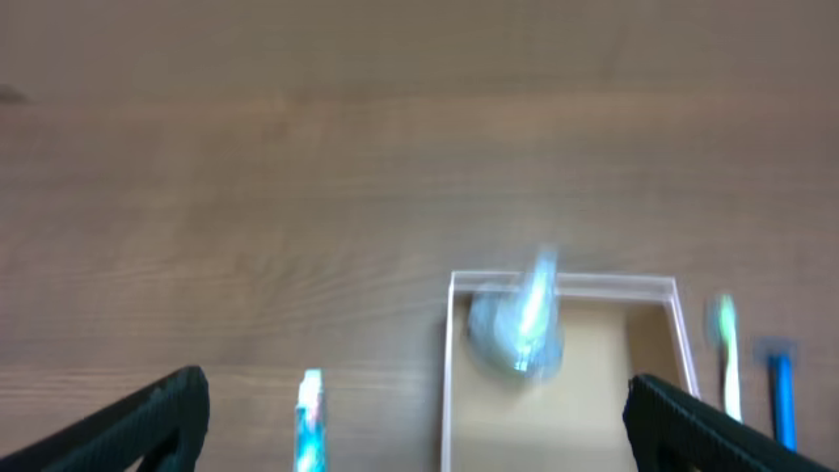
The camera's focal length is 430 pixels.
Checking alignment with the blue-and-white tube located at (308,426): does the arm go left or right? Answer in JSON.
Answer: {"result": "left"}
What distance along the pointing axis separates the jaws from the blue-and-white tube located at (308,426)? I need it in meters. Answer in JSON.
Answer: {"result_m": 0.212}
